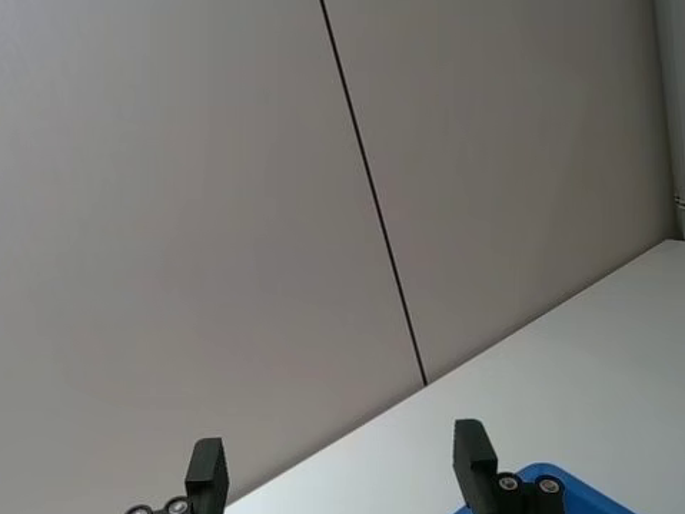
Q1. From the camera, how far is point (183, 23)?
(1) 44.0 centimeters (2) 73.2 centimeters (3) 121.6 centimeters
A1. (1) 44.0 centimeters

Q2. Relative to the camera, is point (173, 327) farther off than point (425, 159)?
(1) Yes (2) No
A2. (2) No

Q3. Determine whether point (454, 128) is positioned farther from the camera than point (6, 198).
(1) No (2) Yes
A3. (2) Yes

